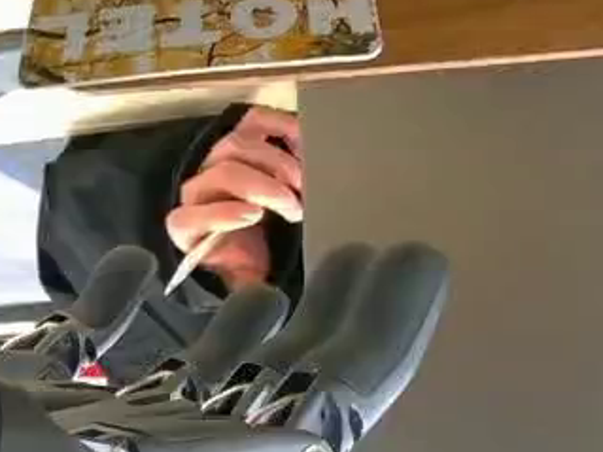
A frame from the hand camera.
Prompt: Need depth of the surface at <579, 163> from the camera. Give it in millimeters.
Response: 319 millimeters

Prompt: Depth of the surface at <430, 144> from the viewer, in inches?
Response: 12.9 inches

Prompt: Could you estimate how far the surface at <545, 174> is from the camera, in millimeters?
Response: 318 millimeters

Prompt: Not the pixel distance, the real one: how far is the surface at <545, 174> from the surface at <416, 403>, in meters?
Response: 0.104 meters

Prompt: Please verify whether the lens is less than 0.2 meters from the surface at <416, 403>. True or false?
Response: False

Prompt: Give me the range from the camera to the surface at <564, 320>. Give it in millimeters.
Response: 290 millimeters

